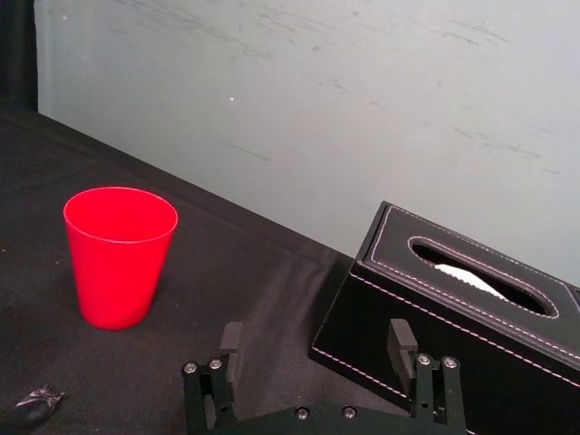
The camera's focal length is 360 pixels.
Input: Give me the width of the red cup, please.
Output: Around 5.6 centimetres
Input: Give me the longest visible dimension of the red cup.
Output: Around 9.4 centimetres
Input: Looking at this photo, what's the depth of the red cup?
Output: Around 20.0 centimetres
